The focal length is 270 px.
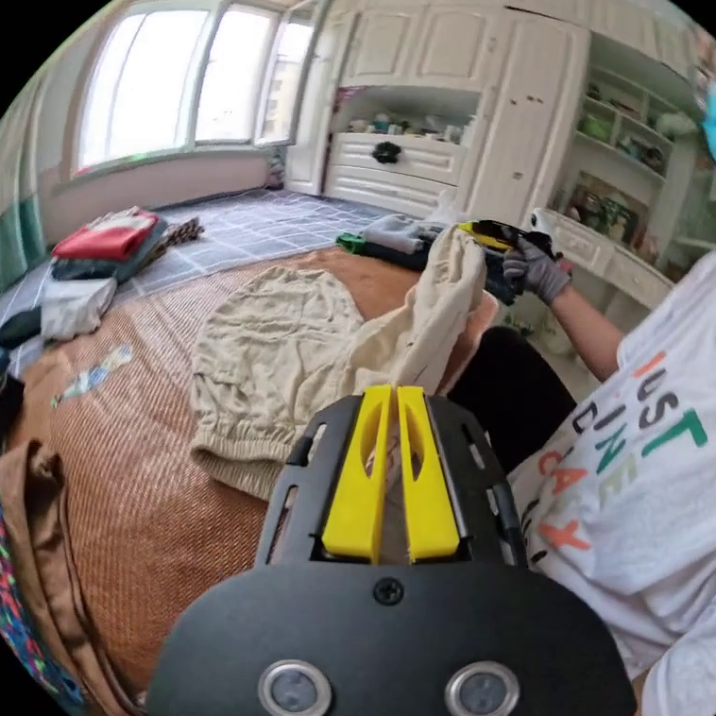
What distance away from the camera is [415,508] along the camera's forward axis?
0.065 meters

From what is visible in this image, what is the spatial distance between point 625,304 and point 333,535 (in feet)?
8.107

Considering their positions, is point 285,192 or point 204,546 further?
point 285,192

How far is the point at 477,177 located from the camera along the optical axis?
138.3 centimetres

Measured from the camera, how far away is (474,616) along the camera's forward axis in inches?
1.29

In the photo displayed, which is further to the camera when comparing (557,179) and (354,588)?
(557,179)

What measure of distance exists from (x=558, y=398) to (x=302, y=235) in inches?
49.77

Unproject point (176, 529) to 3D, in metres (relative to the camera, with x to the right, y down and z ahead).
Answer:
(-0.201, 0.172, 0.209)

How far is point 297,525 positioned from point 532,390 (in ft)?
1.935

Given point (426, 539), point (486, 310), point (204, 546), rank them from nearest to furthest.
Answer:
point (426, 539)
point (204, 546)
point (486, 310)

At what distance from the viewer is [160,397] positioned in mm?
354

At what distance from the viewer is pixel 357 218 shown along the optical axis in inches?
70.11

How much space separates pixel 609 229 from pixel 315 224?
2147 millimetres

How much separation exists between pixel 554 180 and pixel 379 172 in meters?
1.234

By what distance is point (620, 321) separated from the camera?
1.438 meters

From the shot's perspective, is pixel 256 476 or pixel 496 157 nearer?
pixel 256 476

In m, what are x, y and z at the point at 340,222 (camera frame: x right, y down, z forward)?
(-0.132, -0.889, 1.641)

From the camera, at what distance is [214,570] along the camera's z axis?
7.54 inches

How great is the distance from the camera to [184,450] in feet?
0.951

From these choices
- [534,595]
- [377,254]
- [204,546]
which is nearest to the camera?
[534,595]

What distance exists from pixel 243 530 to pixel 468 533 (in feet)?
0.882

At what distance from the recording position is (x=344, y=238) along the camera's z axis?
43.67 inches

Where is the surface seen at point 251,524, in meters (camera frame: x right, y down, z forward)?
(-0.120, 0.173, 0.238)
